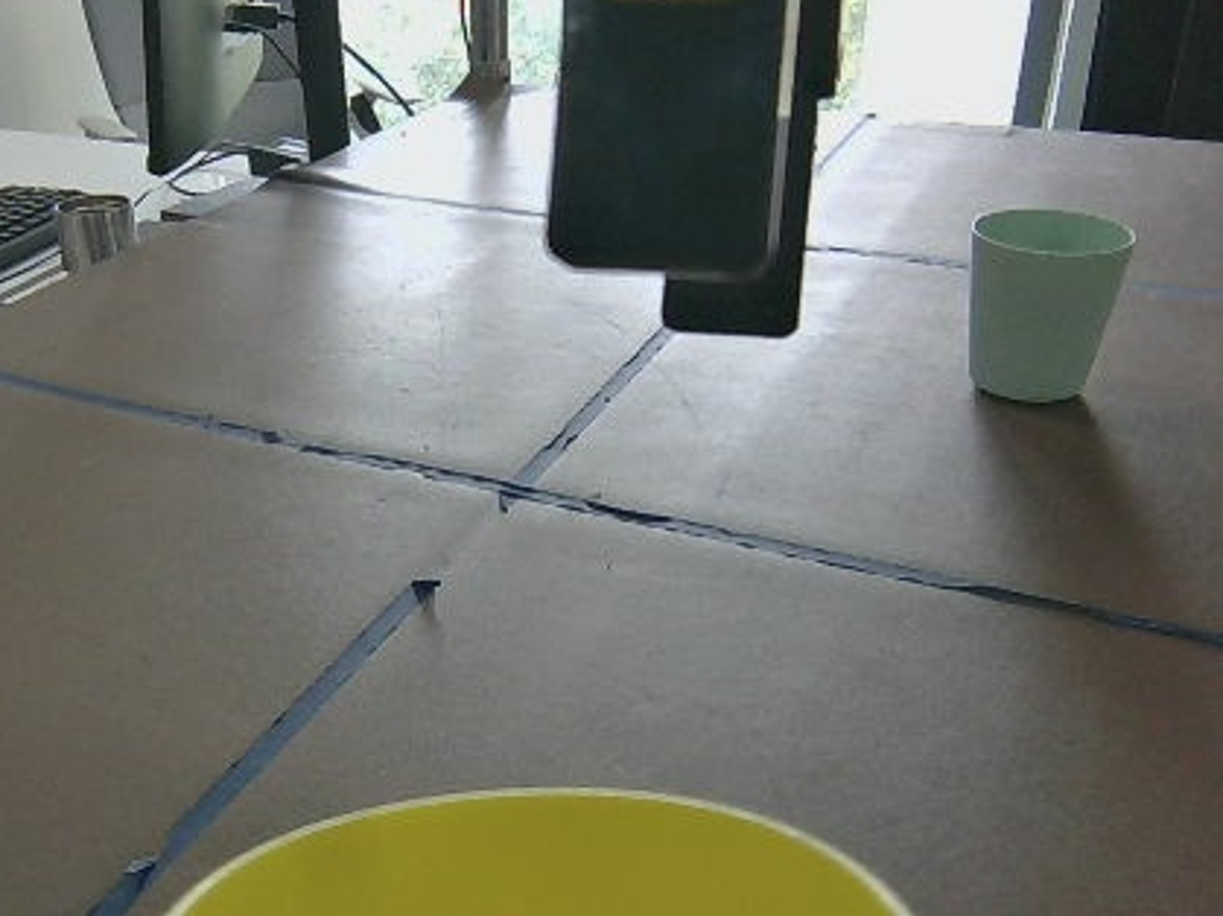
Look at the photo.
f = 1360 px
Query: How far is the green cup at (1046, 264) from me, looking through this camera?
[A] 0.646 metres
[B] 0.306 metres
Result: [A]
